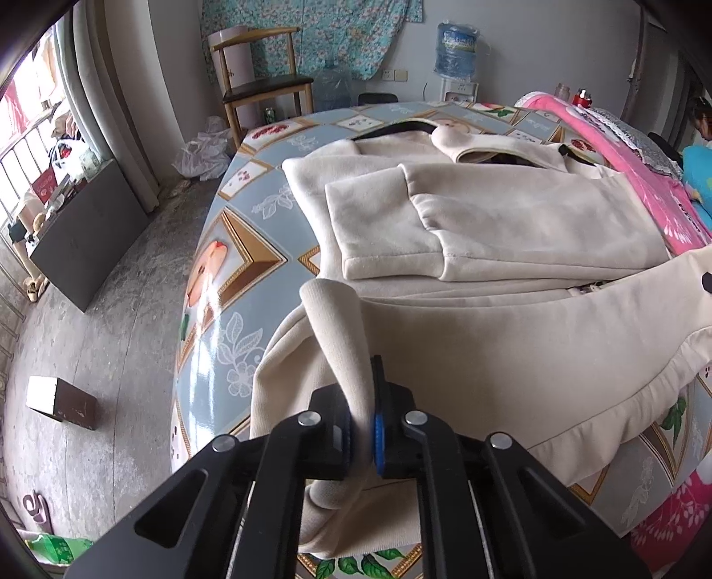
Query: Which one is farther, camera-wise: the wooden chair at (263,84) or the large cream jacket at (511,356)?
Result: the wooden chair
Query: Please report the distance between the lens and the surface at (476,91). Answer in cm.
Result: 125.1 centimetres
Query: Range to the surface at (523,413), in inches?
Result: 4.6 inches
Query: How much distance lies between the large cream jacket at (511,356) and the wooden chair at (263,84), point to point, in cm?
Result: 135.1 centimetres
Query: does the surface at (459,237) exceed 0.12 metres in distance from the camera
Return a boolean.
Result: true
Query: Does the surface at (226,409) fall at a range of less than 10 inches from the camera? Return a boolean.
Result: true
